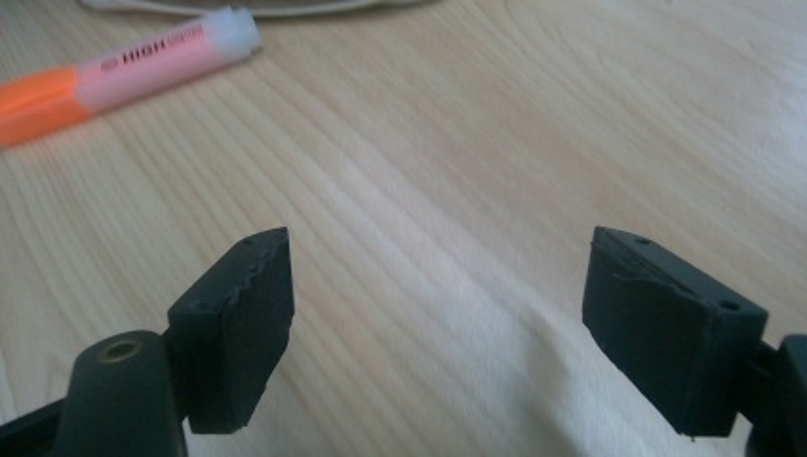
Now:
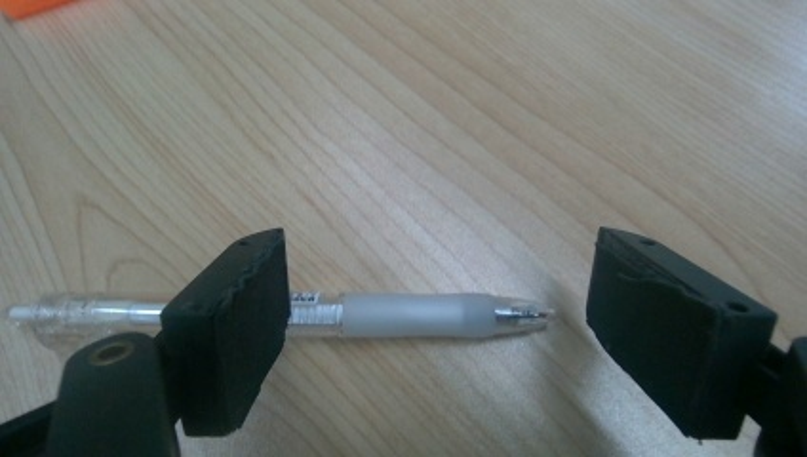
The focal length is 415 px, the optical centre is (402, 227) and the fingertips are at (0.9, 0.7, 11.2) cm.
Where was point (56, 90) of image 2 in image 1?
[37, 229]
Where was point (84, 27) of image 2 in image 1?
[71, 155]
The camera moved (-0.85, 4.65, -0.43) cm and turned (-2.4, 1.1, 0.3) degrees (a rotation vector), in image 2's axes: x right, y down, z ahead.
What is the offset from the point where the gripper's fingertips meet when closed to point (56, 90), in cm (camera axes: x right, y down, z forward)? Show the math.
Same point in image 1: (37, 229)
Lens distortion: small
Corrected for the turn = (37, 229) rotated by (2.4, -1.1, -0.3) degrees = (22, 213)
Disparity in y = 213 - 90 = 123 px
Pixels from centre = 213 - 227 = -14 px
Depth = (focal length * move down - pixels from centre * move ahead) / disparity = (415 * 4.65 - (-14) * (-0.43)) / 123 = (1929.75 - 6.02) / 123 = 1923.73 / 123 = 15.6 cm
Right of the camera: about -13.2 cm
Down from the camera: about -5.2 cm
From the fingertips = (right, down, depth) - fingertips = (-13.2, -5.2, 15.6) - (0.9, 0.7, 11.2) = (-14.1, -5.9, 4.4) cm
Between the fingers? no
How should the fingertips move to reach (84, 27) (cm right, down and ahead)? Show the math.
Same point in image 1: (71, 155)
Lens distortion: small
Corrected for the turn = (71, 155) rotated by (2.4, -1.1, -0.3) degrees = (55, 137)
Disparity in y = 137 - 27 = 110 px
Pixels from centre = 137 - 227 = -90 px
Depth = (focal length * move down - pixels from centre * move ahead) / disparity = (415 * 4.65 - (-90) * (-0.43)) / 110 = (1929.75 - 38.7) / 110 = 1891.05 / 110 = 17.2 cm
Right of the camera: about -13.3 cm
Down from the camera: about -8.4 cm
From the fingertips = (right, down, depth) - fingertips = (-13.3, -8.4, 17.2) - (0.9, 0.7, 11.2) = (-14.2, -9.1, 6.0) cm
Between the fingers? no
